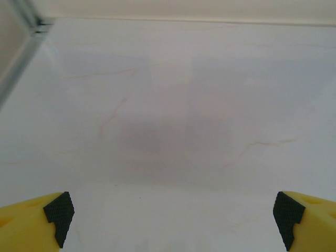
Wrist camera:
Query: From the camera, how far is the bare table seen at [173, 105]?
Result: 33.6 centimeters
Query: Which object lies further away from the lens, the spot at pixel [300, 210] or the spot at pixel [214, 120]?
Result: the spot at pixel [214, 120]
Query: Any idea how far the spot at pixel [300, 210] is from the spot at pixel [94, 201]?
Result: 24.3 centimeters
